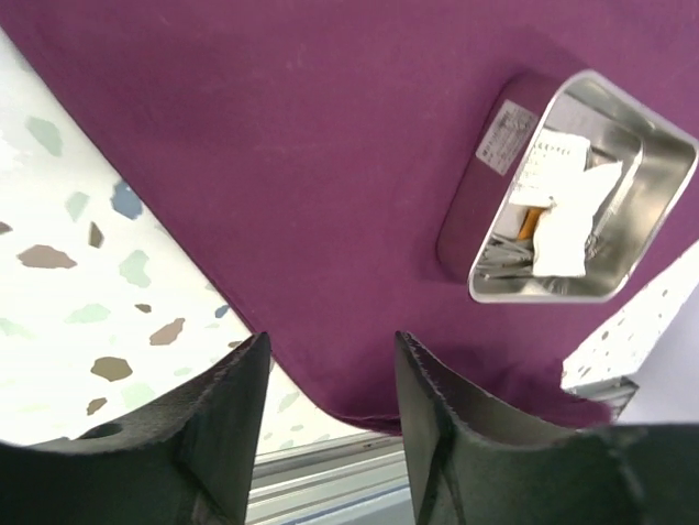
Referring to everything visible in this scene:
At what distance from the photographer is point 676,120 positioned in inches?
15.85

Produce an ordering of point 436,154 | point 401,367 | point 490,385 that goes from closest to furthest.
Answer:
point 401,367 < point 436,154 < point 490,385

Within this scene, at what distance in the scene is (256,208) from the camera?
0.758ft

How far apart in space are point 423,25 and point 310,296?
0.170 m

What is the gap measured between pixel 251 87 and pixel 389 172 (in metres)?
0.098

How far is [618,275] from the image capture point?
1.366 ft

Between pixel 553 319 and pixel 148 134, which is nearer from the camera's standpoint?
pixel 148 134

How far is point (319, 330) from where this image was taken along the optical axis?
0.299m

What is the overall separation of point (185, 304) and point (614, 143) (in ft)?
1.227

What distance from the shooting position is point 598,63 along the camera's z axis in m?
0.310

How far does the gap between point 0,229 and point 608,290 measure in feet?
1.518

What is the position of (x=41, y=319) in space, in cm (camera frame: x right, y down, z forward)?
(-14.8, 2.7, 20.5)

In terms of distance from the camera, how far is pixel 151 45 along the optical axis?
6.85 inches

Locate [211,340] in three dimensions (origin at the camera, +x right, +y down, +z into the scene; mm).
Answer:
(-84, 47, 260)

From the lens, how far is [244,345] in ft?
0.426

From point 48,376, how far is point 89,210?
0.310 ft

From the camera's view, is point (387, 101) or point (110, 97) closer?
point (110, 97)

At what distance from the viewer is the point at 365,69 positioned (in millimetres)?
224

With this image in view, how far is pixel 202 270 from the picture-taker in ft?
0.765

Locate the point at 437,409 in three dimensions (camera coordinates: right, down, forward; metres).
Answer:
(0.017, 0.028, 0.082)

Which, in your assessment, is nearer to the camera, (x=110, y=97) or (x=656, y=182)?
(x=110, y=97)

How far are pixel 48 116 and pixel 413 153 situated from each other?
0.186 metres

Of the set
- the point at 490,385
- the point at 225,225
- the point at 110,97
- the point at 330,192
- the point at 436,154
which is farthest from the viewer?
the point at 490,385
